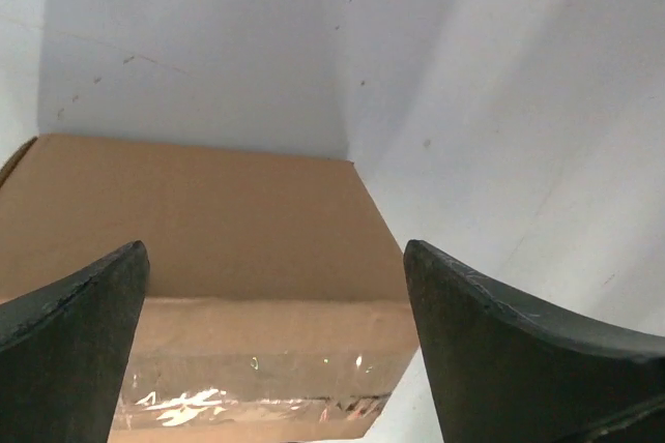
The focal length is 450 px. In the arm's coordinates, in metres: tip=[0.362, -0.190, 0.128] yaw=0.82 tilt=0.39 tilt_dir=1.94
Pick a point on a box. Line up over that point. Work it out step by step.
Box: pixel (275, 344)
Going straight down, the gripper lands at: (240, 121)
Gap right in the picture ≈ -0.001 m
Gap up in the picture ≈ -0.043 m
Picture right, in the arm's axes = (cos(yaw), sin(yaw)) = (cos(0.82), sin(0.82)) = (0.682, 0.731)
Picture up, in the arm's axes = (-sin(yaw), cos(yaw)) = (-0.731, 0.682)
Move = gap right × picture right + gap up × picture up = -0.001 × (0.682, 0.731) + (-0.043) × (-0.731, 0.682) = (0.031, -0.030) m
Target = tip + move = (0.362, -0.190) + (0.031, -0.030) = (0.393, -0.220) m
Distance to move = √(0.031² + (-0.030)²) = 0.043 m
Lined up already (within 0.02 m)? 0.043 ≥ 0.02, so no
